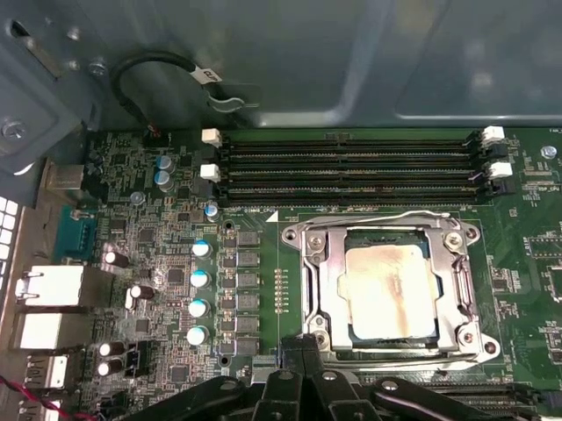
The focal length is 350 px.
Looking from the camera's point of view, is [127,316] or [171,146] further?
[171,146]

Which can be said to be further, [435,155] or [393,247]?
[435,155]

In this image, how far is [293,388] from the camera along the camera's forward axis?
10.0 centimetres

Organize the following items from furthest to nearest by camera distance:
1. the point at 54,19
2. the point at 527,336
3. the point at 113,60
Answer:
the point at 527,336 > the point at 113,60 > the point at 54,19

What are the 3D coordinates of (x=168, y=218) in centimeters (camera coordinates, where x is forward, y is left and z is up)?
(18.3, 5.8, -0.2)

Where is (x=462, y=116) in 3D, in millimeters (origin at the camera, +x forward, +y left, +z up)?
(192, -101, 54)

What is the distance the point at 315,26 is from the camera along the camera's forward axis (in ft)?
0.442

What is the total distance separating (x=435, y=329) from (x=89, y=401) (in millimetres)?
164

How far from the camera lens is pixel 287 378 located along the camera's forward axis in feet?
0.352

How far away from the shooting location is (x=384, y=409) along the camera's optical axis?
0.101 metres

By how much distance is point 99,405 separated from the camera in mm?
143

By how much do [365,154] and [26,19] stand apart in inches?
6.12

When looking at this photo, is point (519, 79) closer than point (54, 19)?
No

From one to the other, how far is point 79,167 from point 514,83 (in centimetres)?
21.2

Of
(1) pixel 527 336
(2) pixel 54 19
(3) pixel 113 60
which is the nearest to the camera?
(2) pixel 54 19

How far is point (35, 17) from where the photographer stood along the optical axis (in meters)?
0.116

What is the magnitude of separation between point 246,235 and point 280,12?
99 mm

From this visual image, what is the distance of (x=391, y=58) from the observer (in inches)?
5.86

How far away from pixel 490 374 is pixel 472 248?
2.35 inches

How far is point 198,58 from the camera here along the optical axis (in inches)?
5.90

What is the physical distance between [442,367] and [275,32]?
16.5 cm

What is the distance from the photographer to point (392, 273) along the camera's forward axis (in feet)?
0.546

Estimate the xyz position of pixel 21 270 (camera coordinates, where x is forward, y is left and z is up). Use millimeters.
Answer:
(146, 109, -24)
